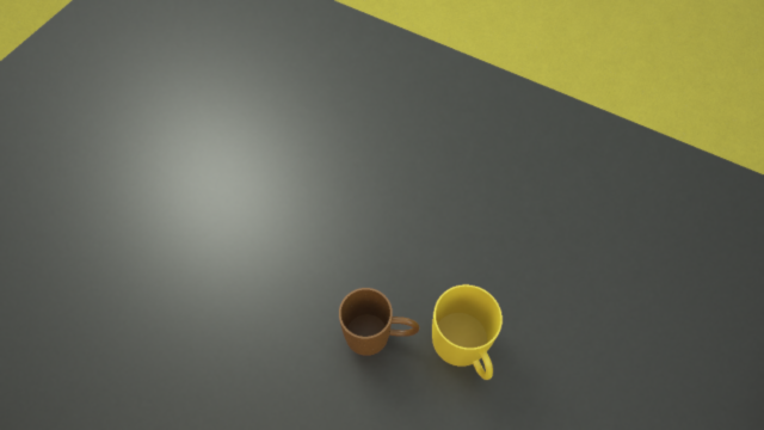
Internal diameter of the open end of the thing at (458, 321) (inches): 4
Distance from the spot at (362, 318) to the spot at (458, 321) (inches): 6
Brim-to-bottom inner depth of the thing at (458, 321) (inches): 4
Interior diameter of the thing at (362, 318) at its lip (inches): 3
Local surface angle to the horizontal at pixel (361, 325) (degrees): 0
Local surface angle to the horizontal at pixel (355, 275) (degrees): 0
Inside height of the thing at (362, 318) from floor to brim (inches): 4
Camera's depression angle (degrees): 60
